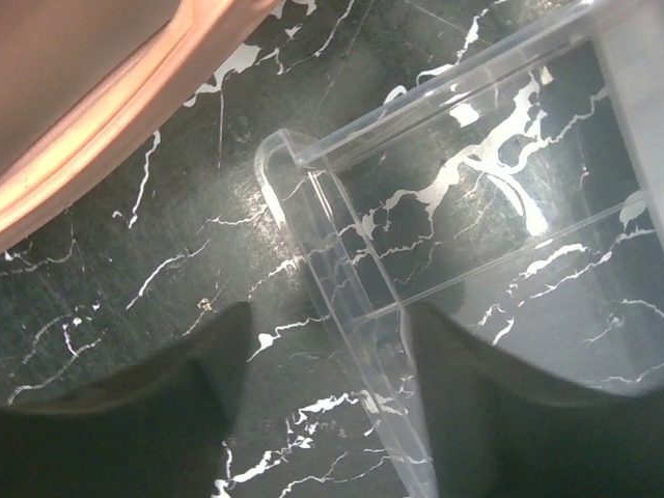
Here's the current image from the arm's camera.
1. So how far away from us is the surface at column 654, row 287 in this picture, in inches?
7.0 inches
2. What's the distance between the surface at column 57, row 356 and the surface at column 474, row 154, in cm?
21.7 centimetres
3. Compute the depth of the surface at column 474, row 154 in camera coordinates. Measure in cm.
17.8 centimetres
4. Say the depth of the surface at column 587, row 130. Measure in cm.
17.1 centimetres
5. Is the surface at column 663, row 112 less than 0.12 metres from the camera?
nope
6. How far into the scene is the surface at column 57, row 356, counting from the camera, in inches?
8.7 inches
